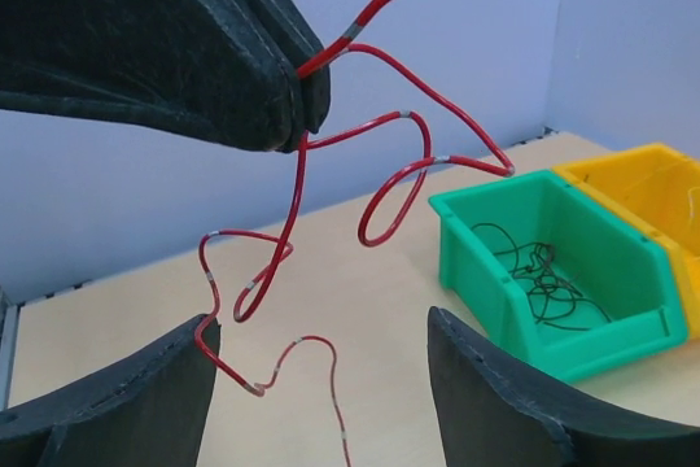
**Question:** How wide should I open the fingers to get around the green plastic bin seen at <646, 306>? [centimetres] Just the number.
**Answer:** 15.1

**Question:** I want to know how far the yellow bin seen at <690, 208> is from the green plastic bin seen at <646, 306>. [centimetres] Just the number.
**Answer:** 14.6

